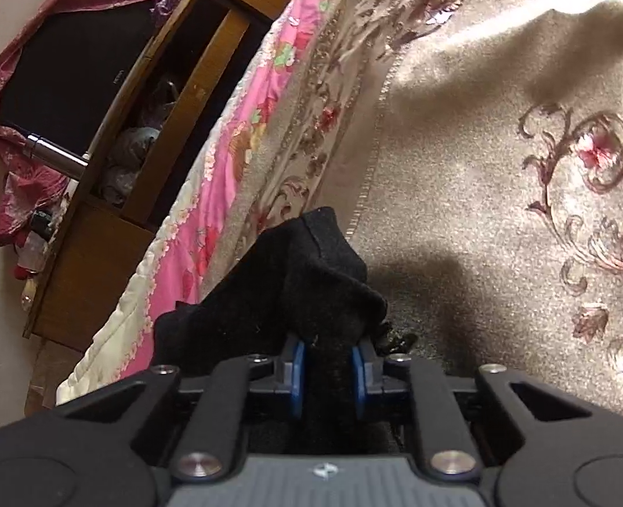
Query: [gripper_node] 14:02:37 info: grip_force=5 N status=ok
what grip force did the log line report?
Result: 5 N
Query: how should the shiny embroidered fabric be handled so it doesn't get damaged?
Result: gently, without snagging the stitching
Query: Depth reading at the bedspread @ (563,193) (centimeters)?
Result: Its depth is about 14.3 centimeters.
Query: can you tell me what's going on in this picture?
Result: a gripper is holding a piece of black cloth over a bed with a shiny beige floral cover and pink bedding, with wooden furniture behind it.
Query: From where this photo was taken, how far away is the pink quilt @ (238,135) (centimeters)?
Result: 49.8 centimeters from the camera.
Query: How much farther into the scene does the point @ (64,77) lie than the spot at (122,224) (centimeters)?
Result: About 16.9 centimeters further away.
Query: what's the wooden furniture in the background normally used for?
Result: storing things
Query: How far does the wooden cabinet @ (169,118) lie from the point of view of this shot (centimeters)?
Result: It's 99.4 centimeters away.
